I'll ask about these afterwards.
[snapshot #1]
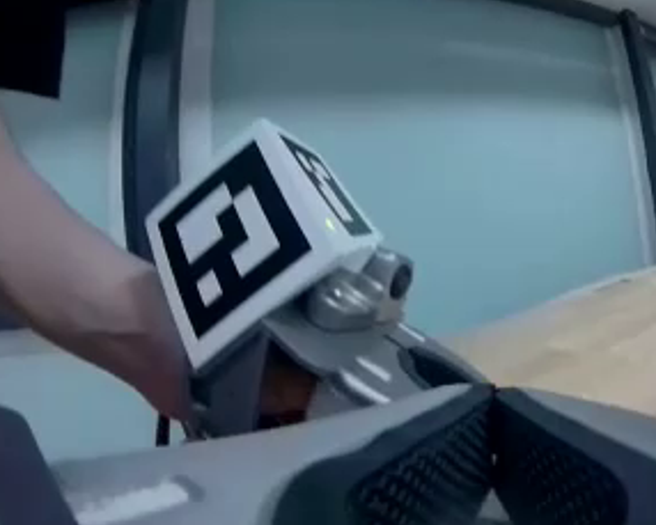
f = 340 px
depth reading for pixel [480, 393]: 3.9 inches
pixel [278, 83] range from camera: 36.9 inches
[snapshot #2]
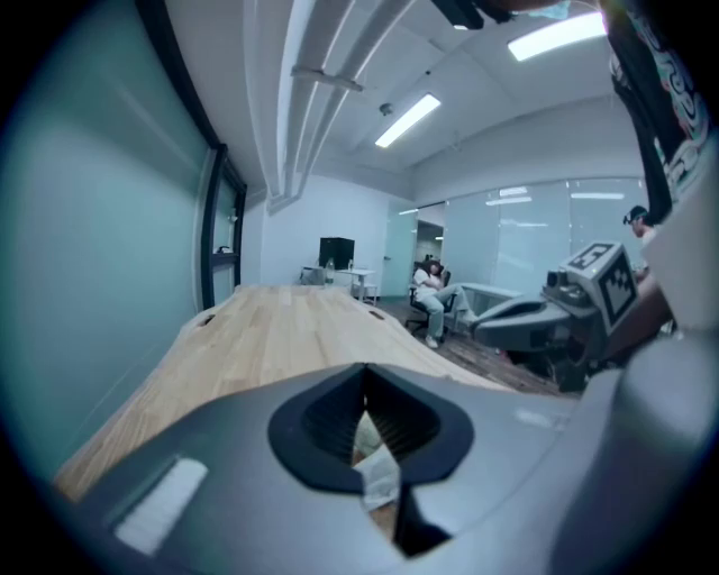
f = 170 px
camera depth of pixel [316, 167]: 120.7 inches
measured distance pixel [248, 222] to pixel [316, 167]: 82.0 inches
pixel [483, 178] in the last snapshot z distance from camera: 97.7 inches
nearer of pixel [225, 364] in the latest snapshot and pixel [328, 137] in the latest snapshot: pixel [225, 364] in the latest snapshot
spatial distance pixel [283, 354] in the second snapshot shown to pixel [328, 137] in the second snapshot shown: 158.2 inches
